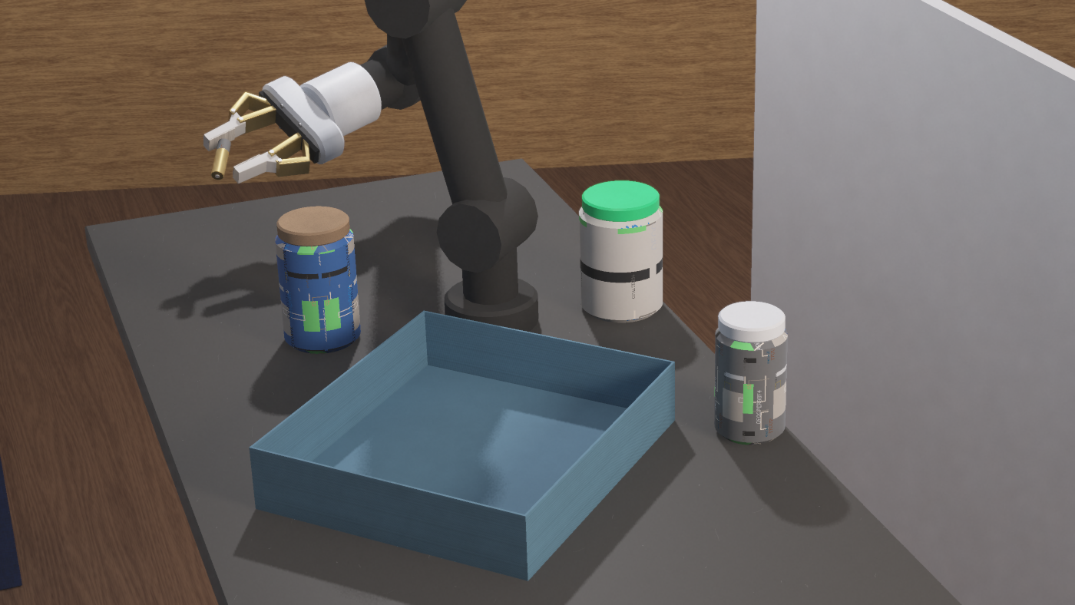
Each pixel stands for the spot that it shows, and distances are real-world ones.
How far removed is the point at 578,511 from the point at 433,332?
0.335 m

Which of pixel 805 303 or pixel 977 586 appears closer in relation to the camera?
pixel 977 586

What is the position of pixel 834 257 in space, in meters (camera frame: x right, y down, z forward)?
(0.373, -0.056, 2.442)

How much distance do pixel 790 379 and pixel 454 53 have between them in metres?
0.890

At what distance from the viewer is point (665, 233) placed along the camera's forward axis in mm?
4420

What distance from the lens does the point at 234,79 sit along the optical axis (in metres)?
4.665

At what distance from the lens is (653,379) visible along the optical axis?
1848 millimetres

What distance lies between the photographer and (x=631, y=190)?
203.8 centimetres

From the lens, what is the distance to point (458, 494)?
1740 millimetres

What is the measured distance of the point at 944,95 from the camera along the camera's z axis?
2117 mm

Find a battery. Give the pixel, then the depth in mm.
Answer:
[220, 159], 2133 mm

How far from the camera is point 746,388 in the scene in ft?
5.834

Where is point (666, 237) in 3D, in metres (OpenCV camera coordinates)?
(0.293, -0.147, 4.400)

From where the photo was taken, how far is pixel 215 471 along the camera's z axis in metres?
1.796

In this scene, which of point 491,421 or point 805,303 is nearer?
point 491,421

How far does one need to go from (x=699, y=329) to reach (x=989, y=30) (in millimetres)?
1980

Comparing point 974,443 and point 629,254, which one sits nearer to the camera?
point 629,254

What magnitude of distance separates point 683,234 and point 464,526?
2836 mm
